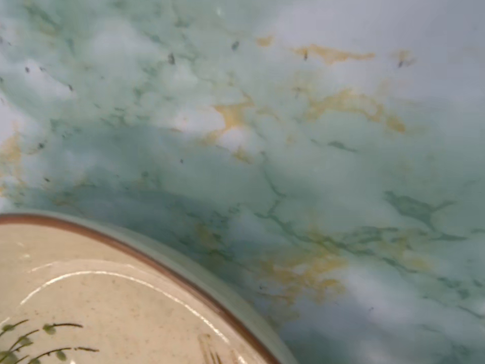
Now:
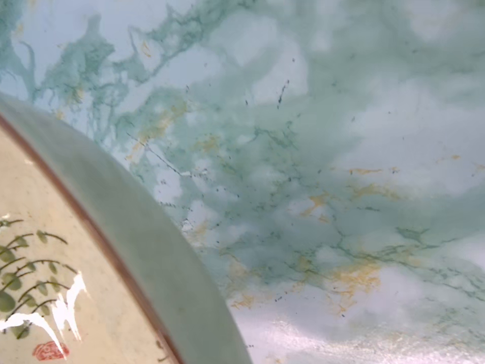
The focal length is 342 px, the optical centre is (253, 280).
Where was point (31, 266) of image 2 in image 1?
moved
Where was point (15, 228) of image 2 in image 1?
moved
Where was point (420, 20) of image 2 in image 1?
out of view
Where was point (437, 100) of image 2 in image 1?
out of view
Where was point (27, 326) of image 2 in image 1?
moved
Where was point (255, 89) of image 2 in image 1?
out of view
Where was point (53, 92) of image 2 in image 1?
out of view
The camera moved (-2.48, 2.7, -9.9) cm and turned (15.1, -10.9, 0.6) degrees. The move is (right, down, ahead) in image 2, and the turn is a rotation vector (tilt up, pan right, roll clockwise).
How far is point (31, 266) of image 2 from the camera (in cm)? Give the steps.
Same point in image 1: it moved, so can't triangulate
Depth by eye ≈ 14.8 cm
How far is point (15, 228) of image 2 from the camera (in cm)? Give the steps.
Same point in image 1: it moved, so can't triangulate
Depth by eye ≈ 13.7 cm
